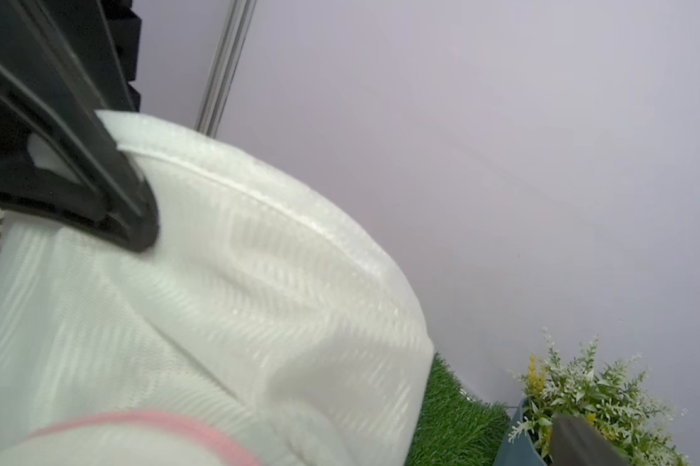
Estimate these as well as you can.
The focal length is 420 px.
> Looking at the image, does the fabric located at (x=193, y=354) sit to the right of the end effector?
no
